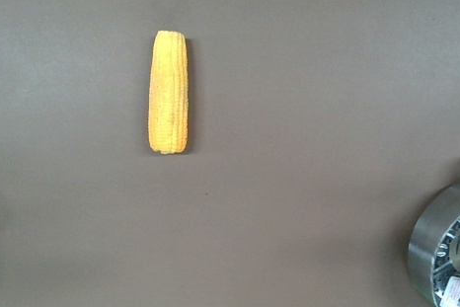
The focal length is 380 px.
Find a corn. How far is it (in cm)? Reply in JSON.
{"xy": [168, 115], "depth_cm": 48.8}
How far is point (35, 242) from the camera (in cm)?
57.4
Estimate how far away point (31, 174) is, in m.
0.548
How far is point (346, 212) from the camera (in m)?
0.579
